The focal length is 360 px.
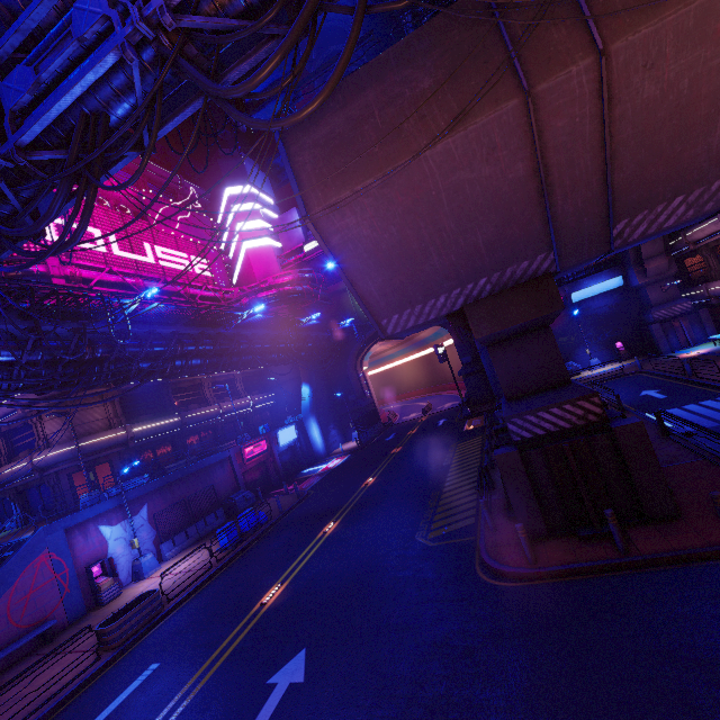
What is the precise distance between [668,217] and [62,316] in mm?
20708

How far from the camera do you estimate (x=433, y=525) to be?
14.5 meters

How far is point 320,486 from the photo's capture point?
2736 cm

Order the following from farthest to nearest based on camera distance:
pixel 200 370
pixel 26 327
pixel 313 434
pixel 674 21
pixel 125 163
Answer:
pixel 313 434, pixel 200 370, pixel 26 327, pixel 125 163, pixel 674 21

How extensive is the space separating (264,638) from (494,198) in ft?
46.6

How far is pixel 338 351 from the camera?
143 ft

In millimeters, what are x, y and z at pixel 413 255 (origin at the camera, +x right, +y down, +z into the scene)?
(1555, -3028, 10477)

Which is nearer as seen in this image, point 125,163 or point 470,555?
point 125,163

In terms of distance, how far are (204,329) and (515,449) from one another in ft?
59.0

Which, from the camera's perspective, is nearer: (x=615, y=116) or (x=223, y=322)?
(x=615, y=116)

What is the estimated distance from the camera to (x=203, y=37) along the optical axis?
7.35m

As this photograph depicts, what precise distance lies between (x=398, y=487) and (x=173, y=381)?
946 inches

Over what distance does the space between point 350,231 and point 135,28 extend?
580 centimetres

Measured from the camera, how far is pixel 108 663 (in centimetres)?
1236

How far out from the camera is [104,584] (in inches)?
703

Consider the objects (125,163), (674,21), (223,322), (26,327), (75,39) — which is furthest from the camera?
(223,322)

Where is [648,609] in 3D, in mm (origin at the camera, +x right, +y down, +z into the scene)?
(5955, 5143, 7430)

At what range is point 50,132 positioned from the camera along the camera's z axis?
8836mm

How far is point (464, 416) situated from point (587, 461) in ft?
79.9

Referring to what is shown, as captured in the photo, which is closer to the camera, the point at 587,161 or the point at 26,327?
the point at 587,161

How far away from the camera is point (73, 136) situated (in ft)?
28.3

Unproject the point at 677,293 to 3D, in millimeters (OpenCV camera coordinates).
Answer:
(27547, -5802, 31203)

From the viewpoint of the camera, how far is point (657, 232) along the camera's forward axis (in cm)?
995
